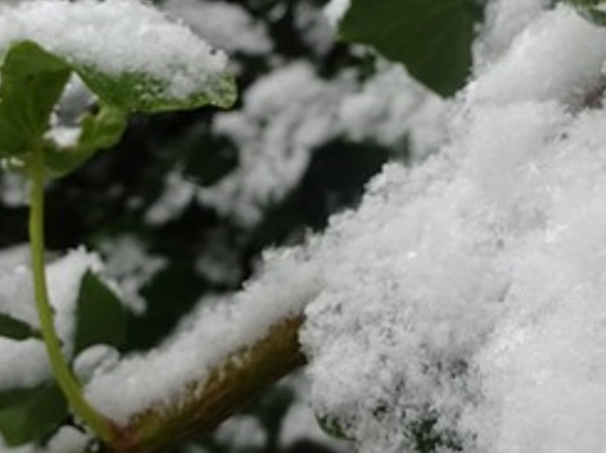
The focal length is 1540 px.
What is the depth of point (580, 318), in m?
0.173
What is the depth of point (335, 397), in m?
0.201
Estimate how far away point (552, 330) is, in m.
0.174
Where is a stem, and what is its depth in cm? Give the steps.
Position in the image: (50, 318)
Edge pixels: (30, 164), (107, 444)
Size in pixels = √((107 - 30)² + (444 - 164)²) = 290 px
Physical size ≈ 4.3 cm
Depth = focal length × physical size / size in pixels = 1540 × 4.3 / 290 = 22.8 cm
